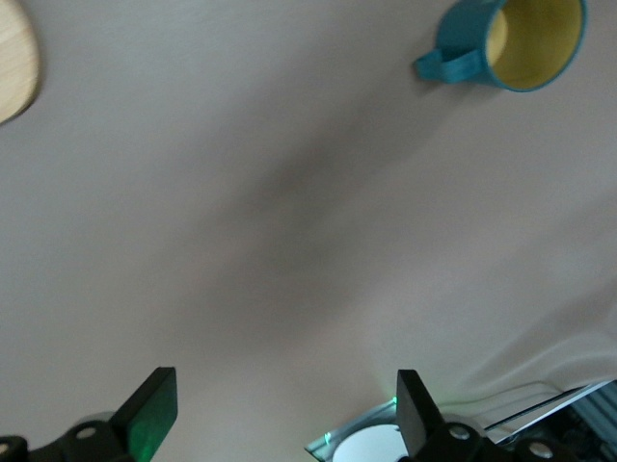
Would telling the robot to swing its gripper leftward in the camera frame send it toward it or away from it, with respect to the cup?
Away from it

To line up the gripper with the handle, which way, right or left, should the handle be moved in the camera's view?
Left

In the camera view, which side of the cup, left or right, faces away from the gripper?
Right

